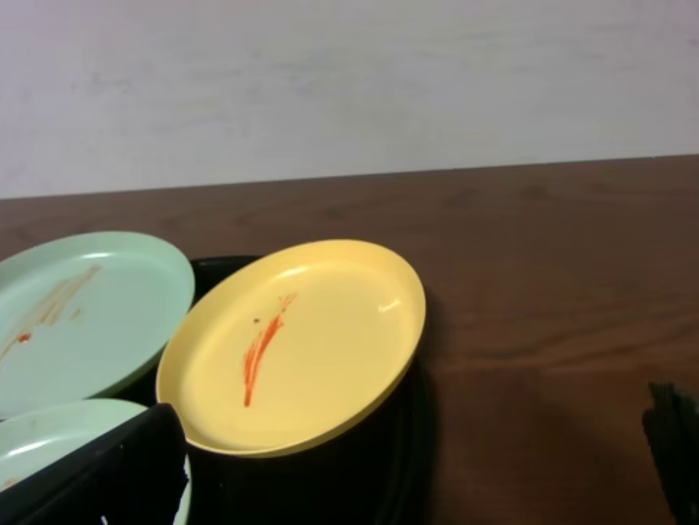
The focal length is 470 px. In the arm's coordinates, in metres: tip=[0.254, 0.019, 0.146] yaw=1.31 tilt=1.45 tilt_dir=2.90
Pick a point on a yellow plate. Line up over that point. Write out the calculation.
Yellow plate: at (287, 355)
Going straight down, the gripper lands: below the picture
Error right in the picture ≈ -0.094 m
Error up in the picture ≈ 0.180 m
Picture right, in the arm's axes = (cos(yaw), sin(yaw)) = (cos(1.31), sin(1.31)) = (0.258, 0.966)
Picture up, in the arm's axes = (-sin(yaw), cos(yaw)) = (-0.966, 0.258)
Move = error right × picture right + error up × picture up = -0.094 × (0.258, 0.966) + 0.180 × (-0.966, 0.258) = (-0.198, -0.044) m
Goal = tip + move = (0.254, 0.019) + (-0.198, -0.044) = (0.056, -0.025) m
Length of the move = √((-0.198)² + (-0.044)²) = 0.203 m
Lined up to begin with (within 0.02 m)? 0.203 ≥ 0.02, so no
